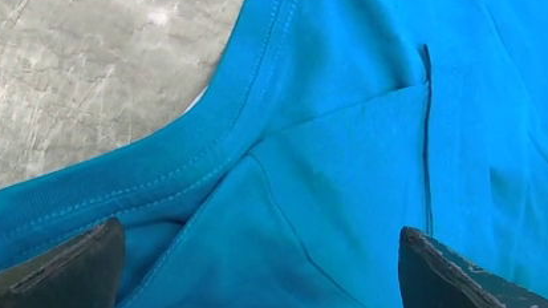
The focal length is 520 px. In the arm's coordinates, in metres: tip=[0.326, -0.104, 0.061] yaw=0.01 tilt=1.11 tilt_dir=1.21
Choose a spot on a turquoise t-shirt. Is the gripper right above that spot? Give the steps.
Turquoise t-shirt: pixel (421, 88)
Where the gripper would land: (199, 234)
Error right in the image ≈ 0.114 m
Error up in the image ≈ 0.071 m
Image right, in the arm's axes = (cos(yaw), sin(yaw)) = (cos(0.01), sin(0.01)) = (1.000, 0.010)
Image up, in the arm's axes = (-sin(yaw), cos(yaw)) = (-0.010, 1.000)
Move = error right · image right + error up · image up = 0.114 · (1.000, 0.010) + 0.071 · (-0.010, 1.000) = (0.113, 0.072) m
Goal = tip + move = (0.326, -0.104) + (0.113, 0.072) = (0.439, -0.032) m
Distance to move = √(0.113² + 0.072²) = 0.134 m
Lined up (within 0.02 m)? 0.134 ≥ 0.02, so no
